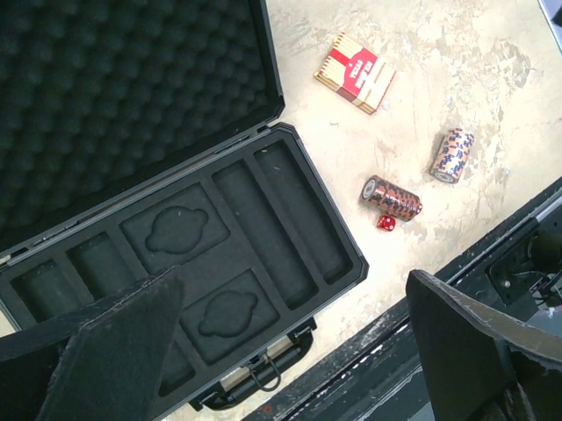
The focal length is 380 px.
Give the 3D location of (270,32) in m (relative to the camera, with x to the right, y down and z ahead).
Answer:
(-0.010, -0.168, 0.359)

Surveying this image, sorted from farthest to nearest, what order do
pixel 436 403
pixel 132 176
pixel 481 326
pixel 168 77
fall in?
pixel 132 176
pixel 168 77
pixel 436 403
pixel 481 326

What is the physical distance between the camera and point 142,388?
11.4 cm

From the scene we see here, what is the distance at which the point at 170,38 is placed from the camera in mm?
336

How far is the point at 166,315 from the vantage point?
0.132 meters

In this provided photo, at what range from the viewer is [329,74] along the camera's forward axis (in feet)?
1.577

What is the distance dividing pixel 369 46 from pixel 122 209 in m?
0.381

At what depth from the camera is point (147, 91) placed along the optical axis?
0.355 metres

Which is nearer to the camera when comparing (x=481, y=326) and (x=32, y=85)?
(x=481, y=326)

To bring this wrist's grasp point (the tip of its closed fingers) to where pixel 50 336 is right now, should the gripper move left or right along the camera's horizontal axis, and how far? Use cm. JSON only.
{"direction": "left", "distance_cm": 5.4}

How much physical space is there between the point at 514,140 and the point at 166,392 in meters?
0.596

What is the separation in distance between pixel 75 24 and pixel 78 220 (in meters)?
0.177

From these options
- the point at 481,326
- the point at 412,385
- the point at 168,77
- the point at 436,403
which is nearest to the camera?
the point at 481,326

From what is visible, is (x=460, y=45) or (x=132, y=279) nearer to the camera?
(x=132, y=279)

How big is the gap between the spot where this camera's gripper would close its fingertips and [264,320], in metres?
0.296

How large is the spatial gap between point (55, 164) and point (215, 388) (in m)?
0.271

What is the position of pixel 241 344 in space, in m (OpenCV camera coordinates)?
(-0.042, 0.146, 0.416)

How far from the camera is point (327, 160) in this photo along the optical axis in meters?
0.497

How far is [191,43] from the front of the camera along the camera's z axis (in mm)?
348

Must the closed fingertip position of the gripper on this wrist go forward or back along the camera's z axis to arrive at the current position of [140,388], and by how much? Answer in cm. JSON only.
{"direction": "back", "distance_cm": 3.6}

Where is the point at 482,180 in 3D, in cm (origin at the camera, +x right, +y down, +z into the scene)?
(30.8, -4.6, 55.2)

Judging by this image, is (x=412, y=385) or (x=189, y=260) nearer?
(x=189, y=260)

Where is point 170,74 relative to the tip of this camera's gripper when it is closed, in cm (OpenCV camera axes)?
(-10.6, -15.0, 20.8)

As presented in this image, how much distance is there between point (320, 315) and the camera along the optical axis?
1.602ft

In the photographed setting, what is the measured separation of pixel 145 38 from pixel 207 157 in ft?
0.422

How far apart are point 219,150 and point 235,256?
115mm

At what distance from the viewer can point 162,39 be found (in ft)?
1.096
